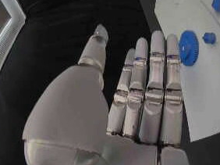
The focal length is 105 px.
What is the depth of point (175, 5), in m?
0.205
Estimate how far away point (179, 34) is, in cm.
20.6
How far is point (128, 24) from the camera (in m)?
0.992
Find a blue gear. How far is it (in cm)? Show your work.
Position in the image: (188, 48)
Edge pixels: (188, 30), (188, 66)
Span in pixels = 66 - 30 = 36 px
Physical span ≈ 5.8 cm
Distance = focal length × physical span / span in pixels = 105 × 5.8 / 36 = 16.9 cm
